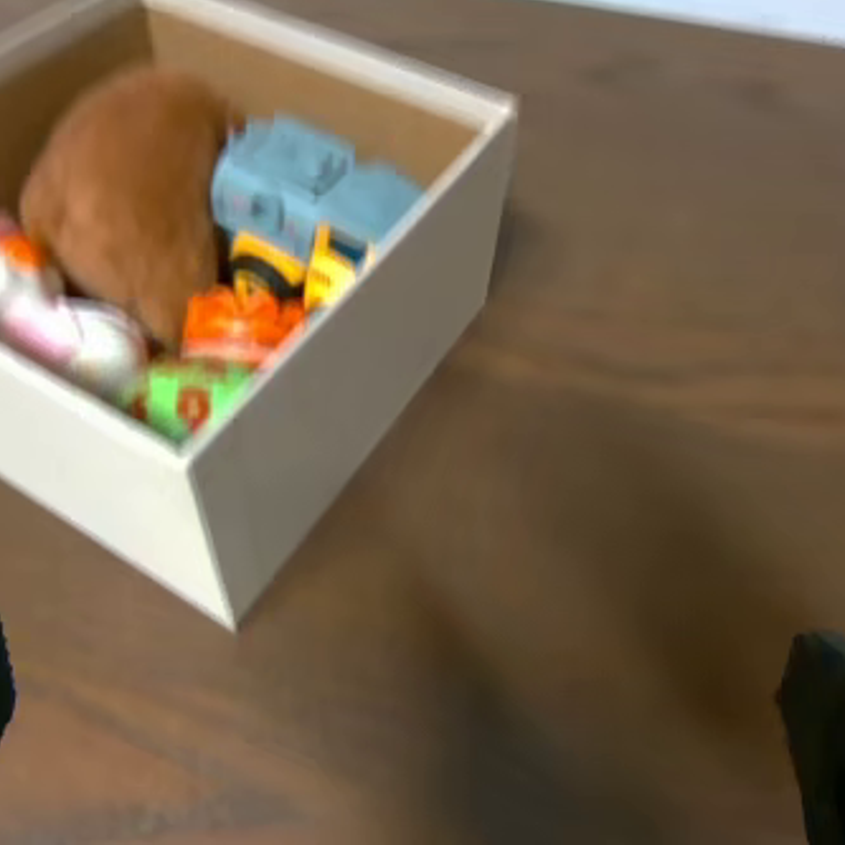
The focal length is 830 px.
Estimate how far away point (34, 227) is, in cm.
31.8
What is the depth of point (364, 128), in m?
0.34
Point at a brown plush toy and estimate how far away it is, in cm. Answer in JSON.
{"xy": [117, 189], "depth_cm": 30.3}
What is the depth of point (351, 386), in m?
0.27
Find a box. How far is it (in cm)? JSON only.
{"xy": [206, 506], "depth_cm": 21.7}
